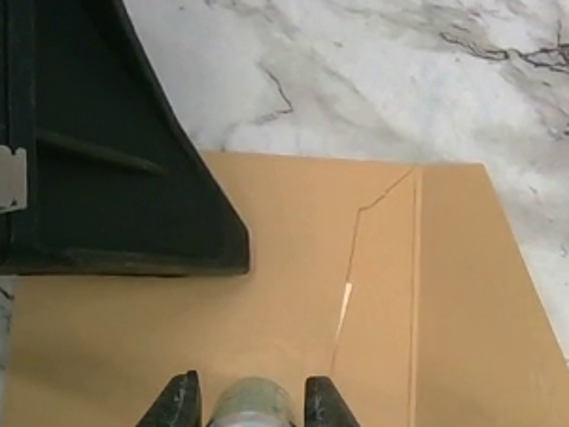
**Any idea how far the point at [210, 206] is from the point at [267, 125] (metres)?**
0.042 m.

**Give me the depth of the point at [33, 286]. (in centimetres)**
20.4 cm.

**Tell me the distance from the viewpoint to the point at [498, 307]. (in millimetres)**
204 mm.

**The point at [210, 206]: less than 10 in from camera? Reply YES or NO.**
YES.

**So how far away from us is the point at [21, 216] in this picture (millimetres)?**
131 mm.

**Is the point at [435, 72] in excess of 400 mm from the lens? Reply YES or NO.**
NO.

